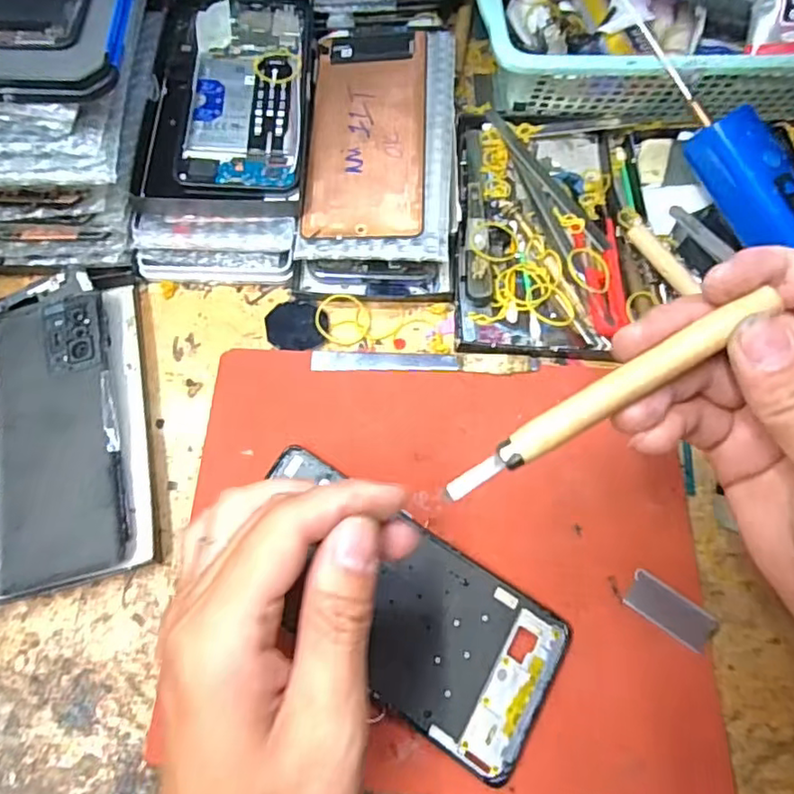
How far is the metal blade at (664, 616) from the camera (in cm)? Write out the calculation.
Edges: (629, 584), (711, 639)
True size ≈ 4.6 cm
Size in the image = √((711 − 629)² + (639 − 584)²) = 99 px
Focal length ≈ 610 px
Distance from the camera = focal length × true size / size in the image = 610 × 4.6 / 99 = 28.3 cm
